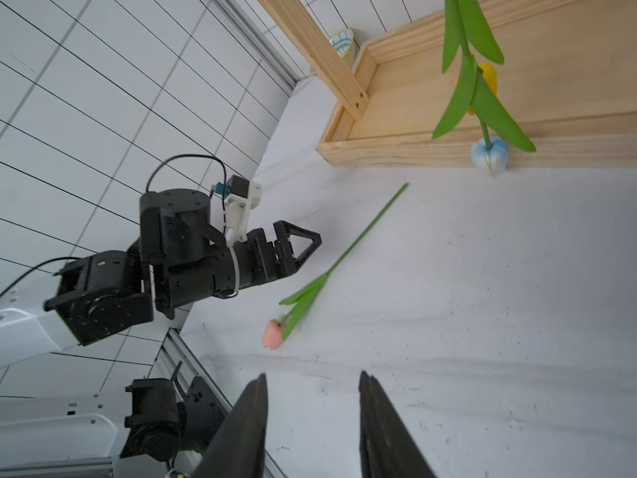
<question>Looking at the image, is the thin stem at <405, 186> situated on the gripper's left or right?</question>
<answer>Right, that's it.</answer>
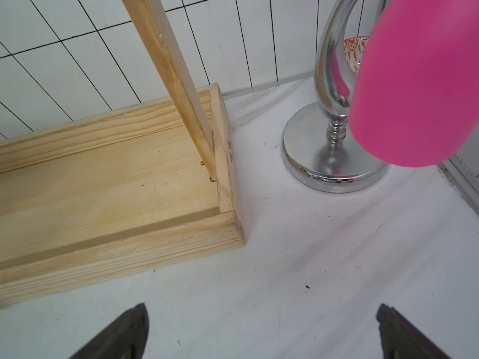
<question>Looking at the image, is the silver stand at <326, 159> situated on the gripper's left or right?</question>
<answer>Right, that's it.</answer>
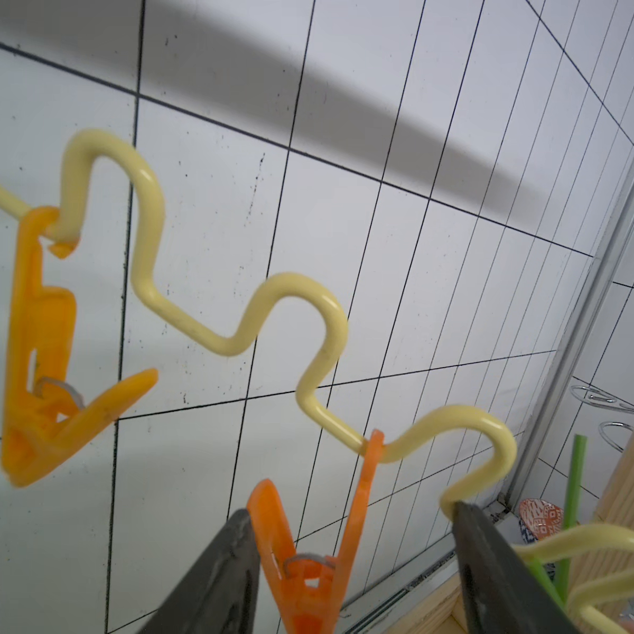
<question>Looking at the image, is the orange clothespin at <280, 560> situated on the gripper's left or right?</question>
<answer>Left, that's it.</answer>
